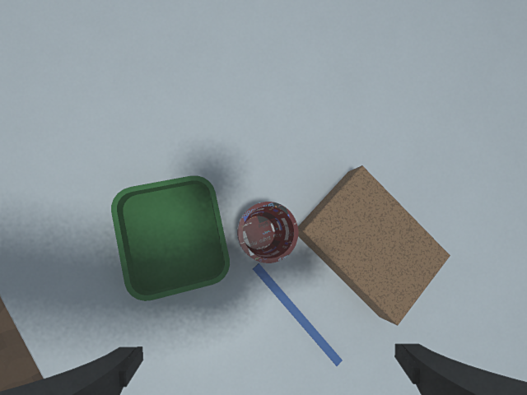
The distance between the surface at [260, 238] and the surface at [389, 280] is 5.3 inches.
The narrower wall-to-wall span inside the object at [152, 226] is 3.3 inches.
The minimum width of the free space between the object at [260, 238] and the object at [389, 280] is 0.5 inches.
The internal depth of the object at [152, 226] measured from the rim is 0.8 inches.
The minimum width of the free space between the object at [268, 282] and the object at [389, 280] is 1.9 inches.
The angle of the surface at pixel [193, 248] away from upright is 90°.
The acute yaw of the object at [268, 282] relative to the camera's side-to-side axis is 49°.
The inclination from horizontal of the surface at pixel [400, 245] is 0°.
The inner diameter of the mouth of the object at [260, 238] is 1.8 inches.
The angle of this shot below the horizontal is 77°.
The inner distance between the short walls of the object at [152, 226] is 3.7 inches.
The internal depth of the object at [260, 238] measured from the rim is 2.1 inches.
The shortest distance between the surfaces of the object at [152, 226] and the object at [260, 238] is 0.4 inches.
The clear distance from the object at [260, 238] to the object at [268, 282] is 0.4 inches.
